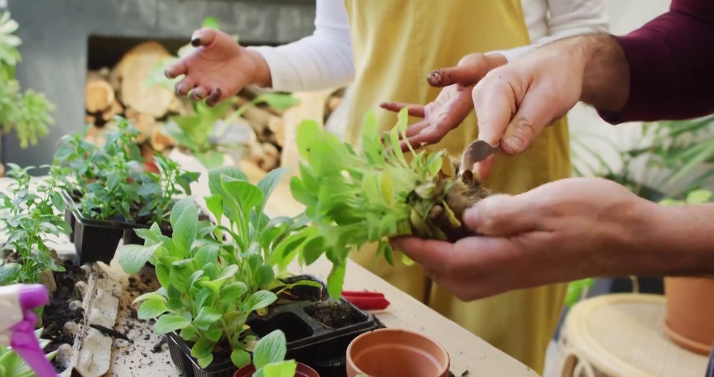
3D distance between the black plastic seedling tray seen at (x=93, y=233) and the green leafy seedling seen at (x=376, y=192) (centimetres): 36.6
distant one of the red plastic garden tool seen at (x=366, y=300), the green leafy seedling seen at (x=376, y=192): red plastic garden tool
closer one (point (x=277, y=255), the potted green plant seen at (x=115, y=190)): point (x=277, y=255)
the black plastic seedling tray seen at (x=93, y=233) depth (centimetres): 99.3
